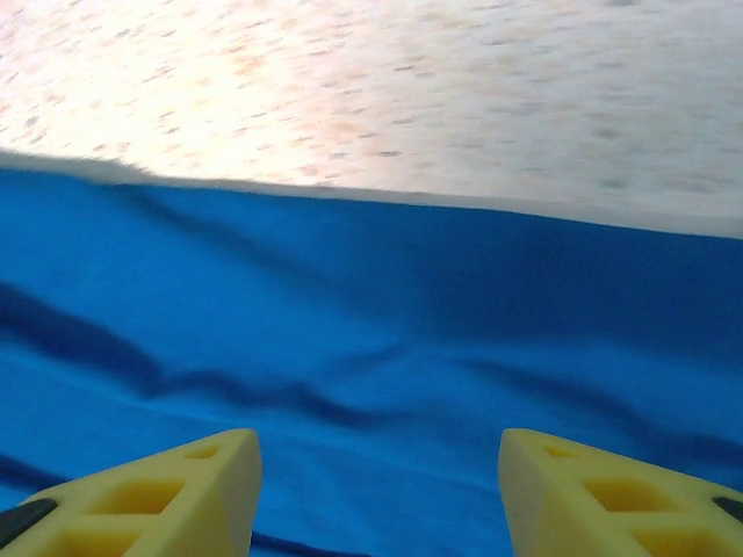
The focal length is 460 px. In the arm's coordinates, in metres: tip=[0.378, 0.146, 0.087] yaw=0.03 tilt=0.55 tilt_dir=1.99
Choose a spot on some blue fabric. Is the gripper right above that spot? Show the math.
Blue fabric: pixel (377, 335)
Spot straight below the gripper: (424, 390)
Gap right in the image ≈ -0.016 m
Gap up in the image ≈ 0.020 m
Image right, in the arm's axes = (cos(yaw), sin(yaw)) = (cos(0.03), sin(0.03)) = (1.000, 0.030)
Image up, in the arm's axes = (-sin(yaw), cos(yaw)) = (-0.030, 1.000)
Move = gap right × image right + gap up × image up = -0.016 × (1.000, 0.030) + 0.020 × (-0.030, 1.000) = (-0.017, 0.020) m
Target = tip + move = (0.378, 0.146) + (-0.017, 0.020) = (0.361, 0.166) m
Length of the move = √((-0.017)² + 0.020²) = 0.026 m
Lined up (within 0.02 m)? 0.026 ≥ 0.02, so no
